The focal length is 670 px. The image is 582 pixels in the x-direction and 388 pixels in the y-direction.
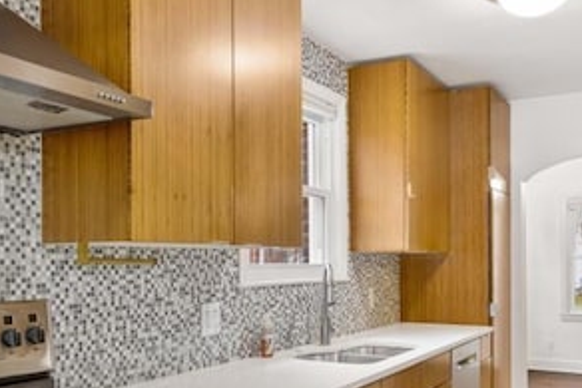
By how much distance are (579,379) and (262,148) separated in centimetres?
624

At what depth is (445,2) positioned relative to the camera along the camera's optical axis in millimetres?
3038

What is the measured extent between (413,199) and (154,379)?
199 centimetres

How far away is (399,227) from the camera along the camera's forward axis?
3598 mm

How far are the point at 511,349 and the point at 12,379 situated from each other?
3732mm

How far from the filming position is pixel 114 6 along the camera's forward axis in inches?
72.4

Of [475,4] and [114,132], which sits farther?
[475,4]

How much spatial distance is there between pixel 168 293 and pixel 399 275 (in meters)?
2.45

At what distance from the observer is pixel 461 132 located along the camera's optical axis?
4.36 metres

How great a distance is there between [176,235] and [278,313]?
4.02 ft

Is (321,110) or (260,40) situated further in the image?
(321,110)

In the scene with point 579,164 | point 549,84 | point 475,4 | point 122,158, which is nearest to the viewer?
point 122,158

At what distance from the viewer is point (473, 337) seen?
12.0ft

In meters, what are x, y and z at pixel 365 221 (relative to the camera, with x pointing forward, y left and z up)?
(3.66, -0.41, -0.16)

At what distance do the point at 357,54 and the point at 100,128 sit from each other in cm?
216

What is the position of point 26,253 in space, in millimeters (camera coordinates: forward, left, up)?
(1816, 727, -167)

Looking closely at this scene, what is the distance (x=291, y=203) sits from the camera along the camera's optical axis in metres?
2.52

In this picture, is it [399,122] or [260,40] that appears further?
[399,122]

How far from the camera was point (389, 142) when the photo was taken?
12.1 feet

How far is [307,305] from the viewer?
3287mm

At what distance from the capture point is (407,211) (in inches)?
143

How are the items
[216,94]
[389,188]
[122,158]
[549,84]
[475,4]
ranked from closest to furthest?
[122,158] < [216,94] < [475,4] < [389,188] < [549,84]

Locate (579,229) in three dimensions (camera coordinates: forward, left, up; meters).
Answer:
(7.81, -3.36, -0.44)
